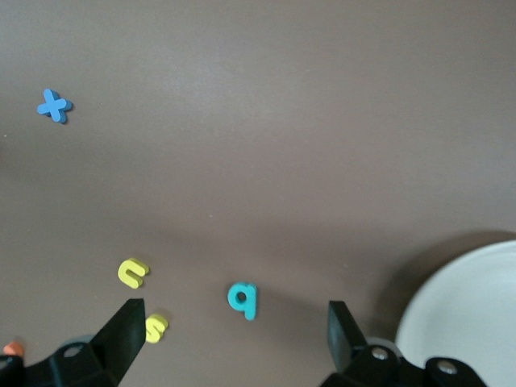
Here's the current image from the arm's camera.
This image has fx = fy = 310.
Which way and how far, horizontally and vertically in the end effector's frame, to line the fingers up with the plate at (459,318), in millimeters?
right by 180 / down by 55
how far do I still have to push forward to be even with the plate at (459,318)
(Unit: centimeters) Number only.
8.8
